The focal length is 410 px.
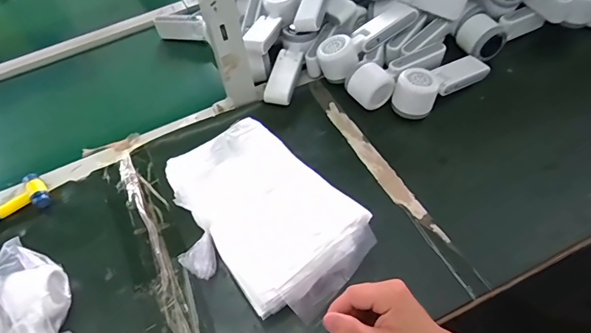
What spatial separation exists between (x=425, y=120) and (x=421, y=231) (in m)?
0.217

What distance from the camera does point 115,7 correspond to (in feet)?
5.923

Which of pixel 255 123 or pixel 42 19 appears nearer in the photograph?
pixel 255 123

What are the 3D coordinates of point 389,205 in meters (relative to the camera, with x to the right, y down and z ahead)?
(0.122, 0.052, 0.537)

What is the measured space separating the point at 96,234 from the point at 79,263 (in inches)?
1.73

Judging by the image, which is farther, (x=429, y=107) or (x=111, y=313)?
(x=429, y=107)

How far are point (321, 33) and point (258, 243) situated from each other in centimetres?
40.4

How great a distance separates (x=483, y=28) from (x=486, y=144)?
18.6cm

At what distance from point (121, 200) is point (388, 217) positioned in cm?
37.0

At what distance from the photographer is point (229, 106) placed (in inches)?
25.90

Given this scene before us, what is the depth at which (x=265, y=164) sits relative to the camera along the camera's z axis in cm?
52.3

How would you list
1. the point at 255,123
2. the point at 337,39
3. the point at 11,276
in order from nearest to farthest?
1. the point at 11,276
2. the point at 255,123
3. the point at 337,39

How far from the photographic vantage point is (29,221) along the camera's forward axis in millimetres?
553

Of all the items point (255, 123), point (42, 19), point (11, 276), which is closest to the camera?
point (11, 276)

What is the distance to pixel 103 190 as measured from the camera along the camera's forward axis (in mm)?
583

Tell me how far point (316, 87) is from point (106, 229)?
386 millimetres

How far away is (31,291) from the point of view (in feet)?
1.424

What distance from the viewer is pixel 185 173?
0.506m

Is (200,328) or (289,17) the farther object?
(289,17)

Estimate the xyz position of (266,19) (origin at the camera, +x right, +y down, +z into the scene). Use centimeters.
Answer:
(-5.0, -24.9, 70.3)

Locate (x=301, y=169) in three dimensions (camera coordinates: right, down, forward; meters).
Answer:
(0.007, 0.005, 0.518)

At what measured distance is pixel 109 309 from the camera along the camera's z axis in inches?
18.87

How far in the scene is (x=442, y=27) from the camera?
2.267 ft
